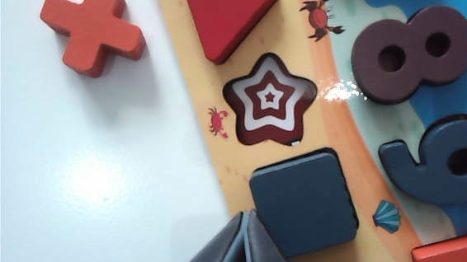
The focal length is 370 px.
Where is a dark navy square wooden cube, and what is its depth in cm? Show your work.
Position in the image: (301, 196)
Opposite edges: (290, 160), (317, 249)
Span in the image = √((317 - 290)² + (249 - 160)²) = 93 px
Real span ≈ 3.2 cm
Distance = focal length × real span / span in the image = 370 × 3.2 / 93 = 12.7 cm
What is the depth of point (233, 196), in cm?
14.5
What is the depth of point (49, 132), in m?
0.147
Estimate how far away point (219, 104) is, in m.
0.143
